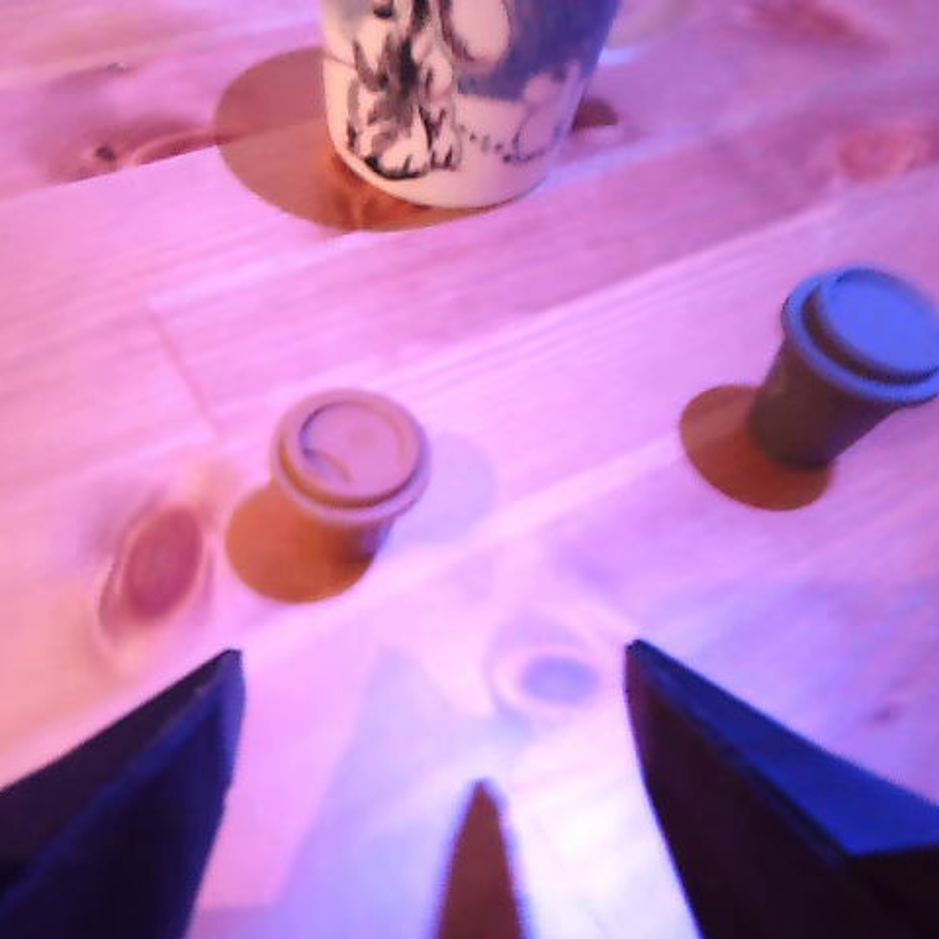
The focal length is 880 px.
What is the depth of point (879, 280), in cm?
19.4
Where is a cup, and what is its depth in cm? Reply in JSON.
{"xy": [452, 96], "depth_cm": 22.2}
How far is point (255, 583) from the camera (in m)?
0.185
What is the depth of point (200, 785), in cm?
10.8
